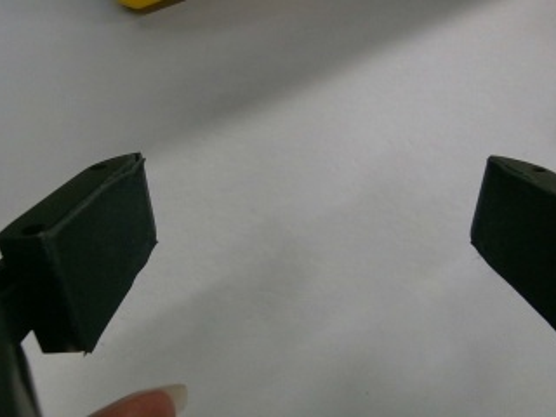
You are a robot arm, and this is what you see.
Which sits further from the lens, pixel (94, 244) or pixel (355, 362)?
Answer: pixel (355, 362)
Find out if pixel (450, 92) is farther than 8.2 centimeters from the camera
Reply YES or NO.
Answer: YES
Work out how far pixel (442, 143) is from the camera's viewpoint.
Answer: 16.7 centimeters
